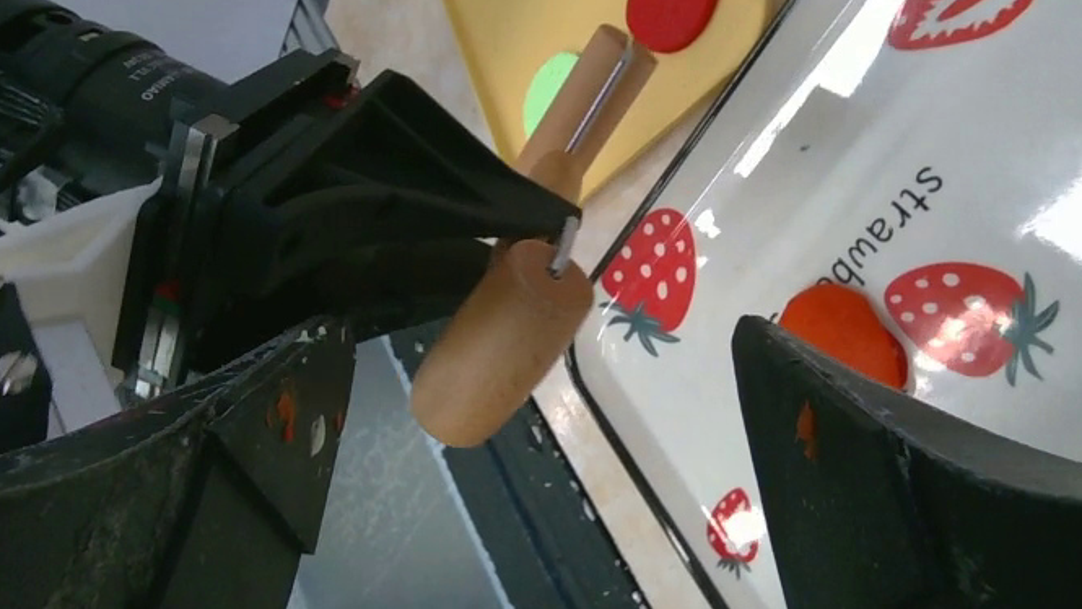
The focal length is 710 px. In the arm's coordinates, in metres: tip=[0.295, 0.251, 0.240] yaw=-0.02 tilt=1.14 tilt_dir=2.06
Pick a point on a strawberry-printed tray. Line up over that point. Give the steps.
Strawberry-printed tray: pixel (965, 152)
Going straight down, the gripper lands at: (920, 298)
Gap right in the image ≈ 0.021 m
Gap up in the image ≈ 0.061 m
Image right, in the arm's axes = (cos(yaw), sin(yaw)) = (cos(-0.02), sin(-0.02)) = (1.000, -0.020)
Image up, in the arm's axes = (-sin(yaw), cos(yaw)) = (0.020, 1.000)
Move = gap right × image right + gap up × image up = 0.021 × (1.000, -0.020) + 0.061 × (0.020, 1.000) = (0.022, 0.061) m
Target = tip + move = (0.295, 0.251) + (0.022, 0.061) = (0.317, 0.312) m
Distance to move = √(0.022² + 0.061²) = 0.065 m
Already lined up (within 0.02 m)? 0.065 ≥ 0.02, so no
